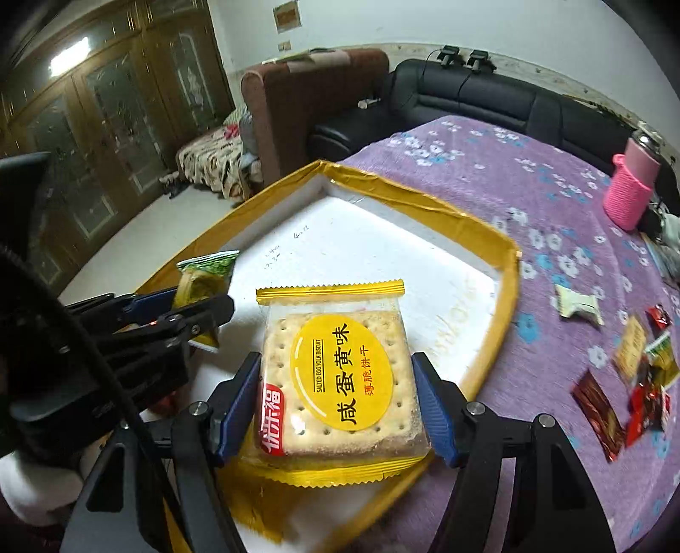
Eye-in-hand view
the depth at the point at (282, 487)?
0.120m.
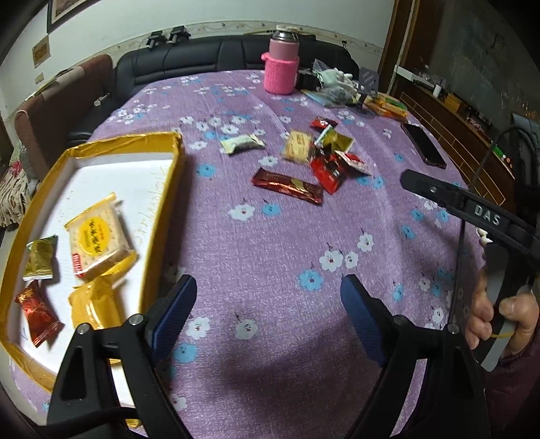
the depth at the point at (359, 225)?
0.225m.
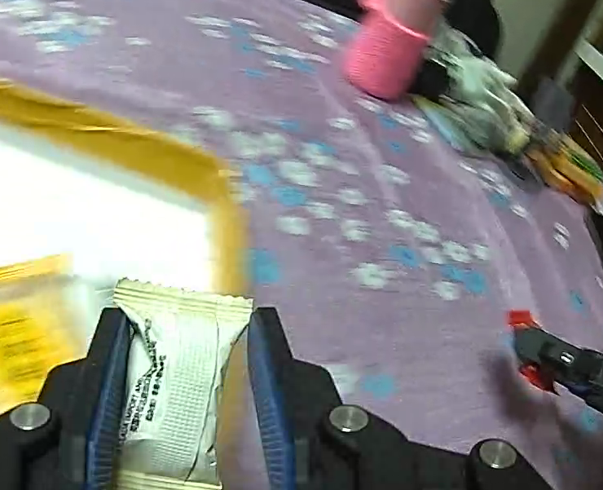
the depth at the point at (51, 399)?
0.081m.
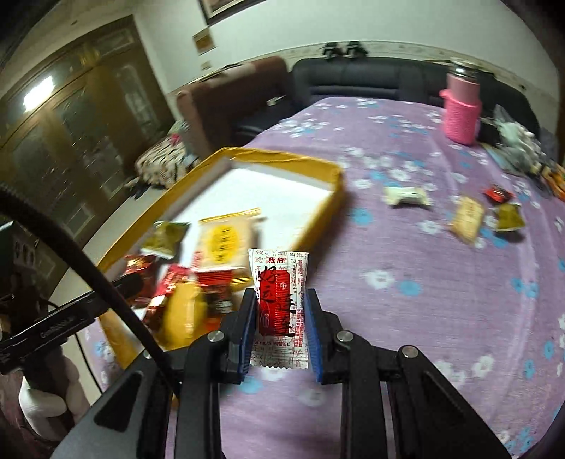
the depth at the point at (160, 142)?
2.183m.
